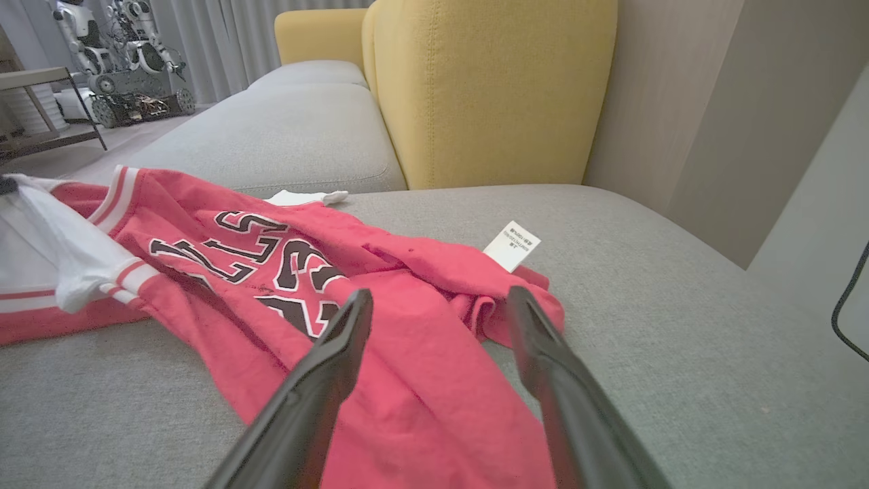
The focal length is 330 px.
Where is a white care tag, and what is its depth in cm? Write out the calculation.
Location: (514, 243)
Endpoints: (499, 234), (524, 258)
Span in pixels = sqrt((524 - 499)**2 + (258 - 234)**2) = 35 px
Actual span ~ 2.4 cm
Depth = focal length * actual span / span in pixels = 330 * 2.4 / 35 = 22.6 cm
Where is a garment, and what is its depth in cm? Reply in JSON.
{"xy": [239, 267], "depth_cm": 24.7}
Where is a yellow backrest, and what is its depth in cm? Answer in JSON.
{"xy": [487, 68], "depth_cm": 45.7}
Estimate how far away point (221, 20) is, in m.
2.79
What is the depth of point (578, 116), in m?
0.52
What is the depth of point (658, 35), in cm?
43.4
